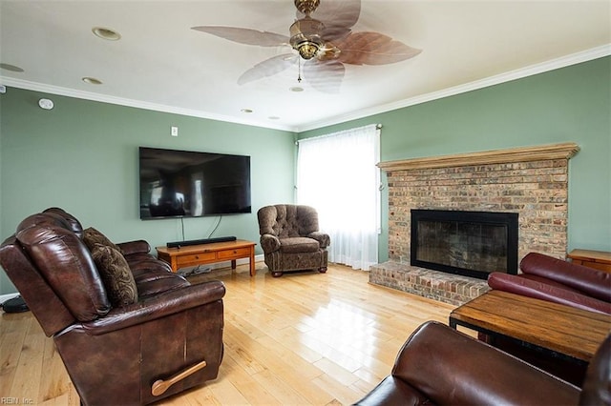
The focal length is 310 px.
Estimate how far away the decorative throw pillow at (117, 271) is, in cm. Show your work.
Opposite edges: (99, 244), (123, 306)
True size ≈ 36.8 cm
Apparent size = √((123 - 99)² + (306 - 244)²) = 66 px
Distance from the camera = focal length · true size / apparent size = 310 · 36.8 / 66 = 172.8 cm
